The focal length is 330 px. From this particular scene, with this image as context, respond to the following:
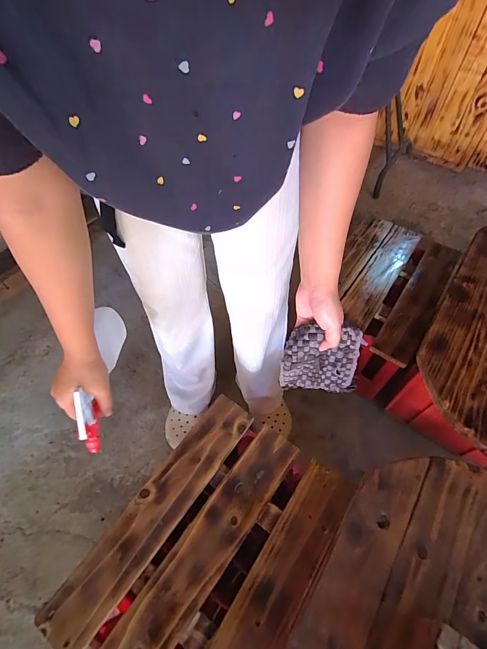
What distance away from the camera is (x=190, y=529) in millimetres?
549

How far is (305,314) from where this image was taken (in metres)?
0.506

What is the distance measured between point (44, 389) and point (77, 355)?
0.667m

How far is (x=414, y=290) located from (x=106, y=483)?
92.3 centimetres

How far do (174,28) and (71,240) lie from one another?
0.800ft

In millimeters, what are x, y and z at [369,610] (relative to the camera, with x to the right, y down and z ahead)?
(161, 364, 416)

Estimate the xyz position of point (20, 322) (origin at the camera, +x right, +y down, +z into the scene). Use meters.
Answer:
(-0.734, -0.006, 1.076)

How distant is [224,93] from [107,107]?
0.248 ft

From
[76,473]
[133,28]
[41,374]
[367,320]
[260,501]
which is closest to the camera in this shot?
[133,28]

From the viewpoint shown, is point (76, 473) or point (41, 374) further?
point (41, 374)

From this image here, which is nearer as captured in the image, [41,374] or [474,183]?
[41,374]

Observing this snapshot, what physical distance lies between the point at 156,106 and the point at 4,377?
107.8 centimetres

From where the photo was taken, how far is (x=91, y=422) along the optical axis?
1.505 ft

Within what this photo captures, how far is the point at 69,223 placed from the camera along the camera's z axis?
0.357 m

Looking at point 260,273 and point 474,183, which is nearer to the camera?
point 260,273

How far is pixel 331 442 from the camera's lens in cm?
89.6

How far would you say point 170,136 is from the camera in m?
0.240

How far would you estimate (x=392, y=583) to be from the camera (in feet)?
1.418

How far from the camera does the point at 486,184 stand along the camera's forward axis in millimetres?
1404

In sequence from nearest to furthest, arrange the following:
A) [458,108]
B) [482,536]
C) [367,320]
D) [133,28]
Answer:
[133,28] → [482,536] → [367,320] → [458,108]

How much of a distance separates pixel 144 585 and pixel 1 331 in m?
0.926

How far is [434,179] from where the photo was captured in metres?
1.448

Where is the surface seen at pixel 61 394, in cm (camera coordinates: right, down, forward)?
(-25.3, 9.7, 45.4)
